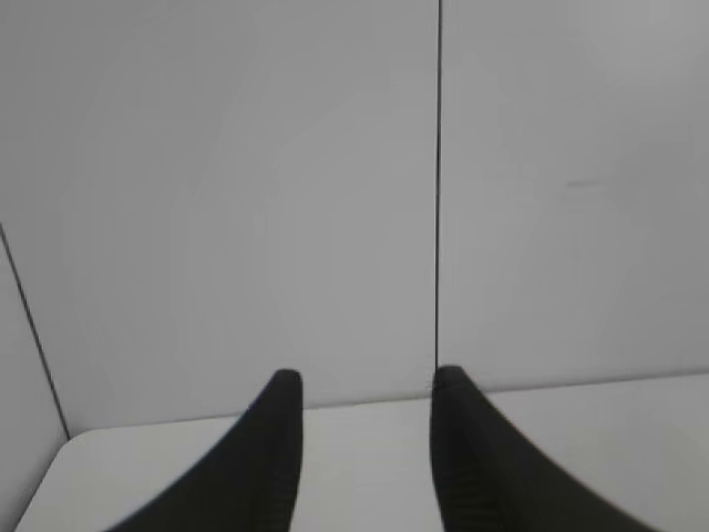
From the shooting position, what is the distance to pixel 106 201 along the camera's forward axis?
1.610ft

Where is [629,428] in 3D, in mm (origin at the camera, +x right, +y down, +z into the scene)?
(274, 180, 548)

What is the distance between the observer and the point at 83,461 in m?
0.539

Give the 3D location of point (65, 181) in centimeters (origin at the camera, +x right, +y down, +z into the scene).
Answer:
(-25.2, -5.8, 48.1)

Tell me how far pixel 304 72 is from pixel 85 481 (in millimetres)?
426

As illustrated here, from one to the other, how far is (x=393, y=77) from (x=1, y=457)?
0.475 meters

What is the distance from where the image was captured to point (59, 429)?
0.569 metres

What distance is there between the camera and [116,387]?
56.6cm

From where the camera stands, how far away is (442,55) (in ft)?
1.529

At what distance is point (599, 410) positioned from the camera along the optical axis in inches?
22.54

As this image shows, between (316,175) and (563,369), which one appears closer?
(316,175)

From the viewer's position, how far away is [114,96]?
457 mm

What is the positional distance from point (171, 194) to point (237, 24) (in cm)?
15.8

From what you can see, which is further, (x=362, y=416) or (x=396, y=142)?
(x=362, y=416)

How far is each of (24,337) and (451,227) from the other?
42.1 centimetres

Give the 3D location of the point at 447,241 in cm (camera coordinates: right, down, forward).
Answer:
(9.1, -0.7, 53.4)

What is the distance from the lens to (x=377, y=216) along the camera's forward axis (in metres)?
0.518

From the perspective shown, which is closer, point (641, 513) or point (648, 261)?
point (641, 513)

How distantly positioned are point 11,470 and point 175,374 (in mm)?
159

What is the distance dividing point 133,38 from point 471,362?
1.468 ft

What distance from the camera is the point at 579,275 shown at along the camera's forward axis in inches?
22.11
